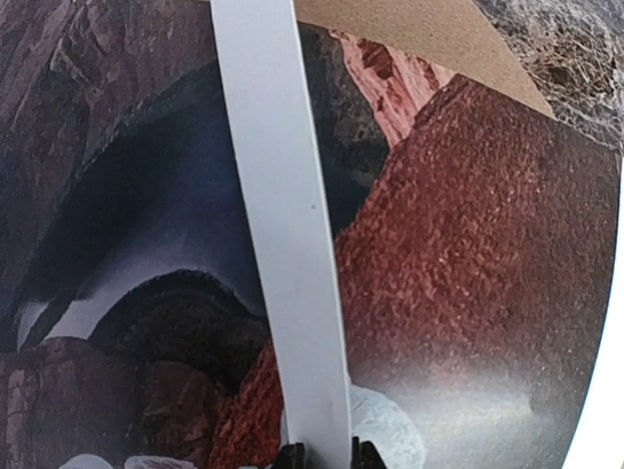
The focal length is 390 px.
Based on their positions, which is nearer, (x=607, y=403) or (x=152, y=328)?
(x=152, y=328)

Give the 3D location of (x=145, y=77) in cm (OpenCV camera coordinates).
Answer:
(-4.5, -4.3, 9.5)

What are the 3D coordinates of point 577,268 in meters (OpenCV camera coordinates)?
(0.093, 0.011, 0.116)

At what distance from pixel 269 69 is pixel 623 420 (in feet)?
0.637

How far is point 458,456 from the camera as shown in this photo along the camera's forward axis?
0.105m

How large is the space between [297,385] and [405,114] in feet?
0.265

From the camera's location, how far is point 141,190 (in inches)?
3.69

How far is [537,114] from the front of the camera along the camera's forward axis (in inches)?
4.57

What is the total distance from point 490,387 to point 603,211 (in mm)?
79

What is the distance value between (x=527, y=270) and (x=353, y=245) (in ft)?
0.193

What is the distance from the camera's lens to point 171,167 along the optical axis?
3.75 inches

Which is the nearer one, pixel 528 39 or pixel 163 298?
pixel 163 298

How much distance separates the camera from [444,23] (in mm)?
112

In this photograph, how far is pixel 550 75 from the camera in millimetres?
126

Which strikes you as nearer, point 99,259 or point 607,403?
point 99,259

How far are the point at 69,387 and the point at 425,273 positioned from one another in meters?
0.104

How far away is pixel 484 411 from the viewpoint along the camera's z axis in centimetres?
10.8

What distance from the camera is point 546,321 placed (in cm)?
11.3

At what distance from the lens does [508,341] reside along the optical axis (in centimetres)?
11.0

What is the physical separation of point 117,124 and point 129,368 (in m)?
0.064

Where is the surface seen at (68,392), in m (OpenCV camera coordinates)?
(-0.067, 0.042, 0.087)
